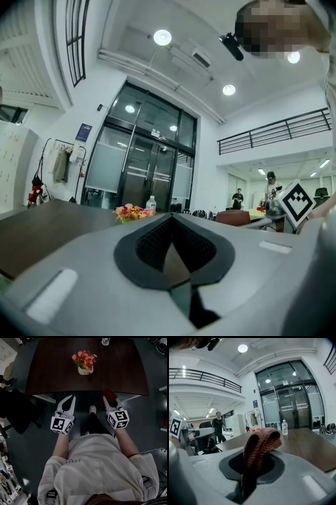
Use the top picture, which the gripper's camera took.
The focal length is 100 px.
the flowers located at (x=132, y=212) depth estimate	0.3m
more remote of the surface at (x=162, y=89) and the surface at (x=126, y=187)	the surface at (x=162, y=89)
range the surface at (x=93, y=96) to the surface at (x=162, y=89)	2.4m
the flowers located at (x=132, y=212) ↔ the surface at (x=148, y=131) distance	3.0m
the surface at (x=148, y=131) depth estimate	3.0m
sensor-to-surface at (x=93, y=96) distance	2.0m
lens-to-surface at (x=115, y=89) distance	2.3m
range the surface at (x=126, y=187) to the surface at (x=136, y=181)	0.3m
